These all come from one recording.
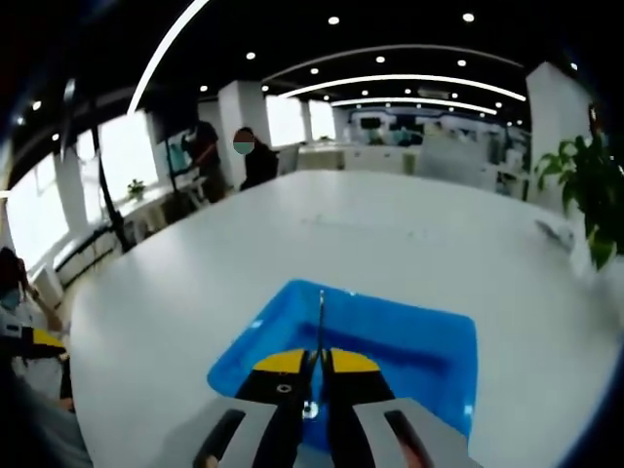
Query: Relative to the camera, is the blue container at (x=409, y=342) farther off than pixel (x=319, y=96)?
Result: No.
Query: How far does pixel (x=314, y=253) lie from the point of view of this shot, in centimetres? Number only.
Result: 33.1
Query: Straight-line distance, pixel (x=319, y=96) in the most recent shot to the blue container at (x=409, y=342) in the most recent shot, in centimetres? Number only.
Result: 613.0
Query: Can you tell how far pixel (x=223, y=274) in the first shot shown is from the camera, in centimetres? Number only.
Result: 30.3
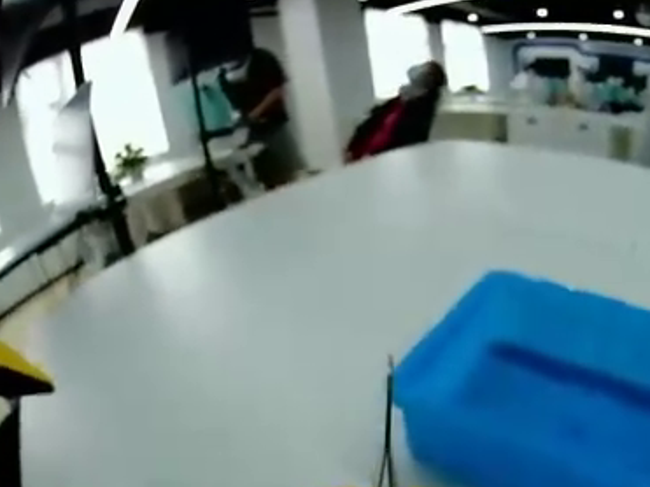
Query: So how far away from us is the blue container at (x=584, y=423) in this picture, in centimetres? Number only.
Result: 14.8
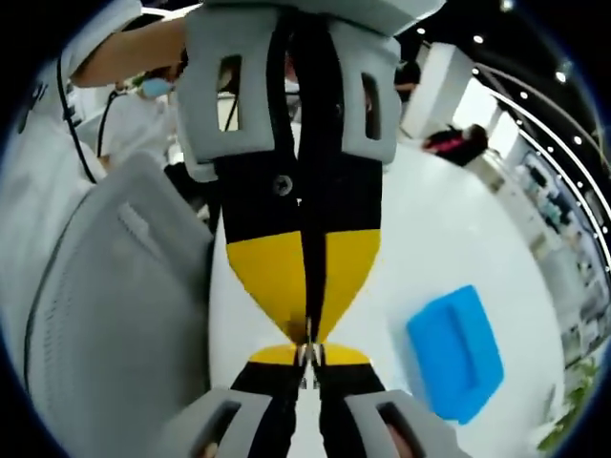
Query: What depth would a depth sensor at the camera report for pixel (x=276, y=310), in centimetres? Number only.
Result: 6.1
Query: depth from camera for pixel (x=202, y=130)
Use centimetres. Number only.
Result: 4.4
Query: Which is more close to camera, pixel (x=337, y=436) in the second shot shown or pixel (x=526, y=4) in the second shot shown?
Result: pixel (x=337, y=436) in the second shot shown
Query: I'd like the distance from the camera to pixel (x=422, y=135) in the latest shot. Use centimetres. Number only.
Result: 291.7
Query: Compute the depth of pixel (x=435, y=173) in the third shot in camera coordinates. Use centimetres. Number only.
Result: 58.0
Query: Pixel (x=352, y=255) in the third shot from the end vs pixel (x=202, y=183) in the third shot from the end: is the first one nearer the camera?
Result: Yes.
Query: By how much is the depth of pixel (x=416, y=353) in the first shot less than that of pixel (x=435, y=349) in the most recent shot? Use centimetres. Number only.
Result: 2.7
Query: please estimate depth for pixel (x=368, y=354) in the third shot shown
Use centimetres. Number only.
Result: 20.1
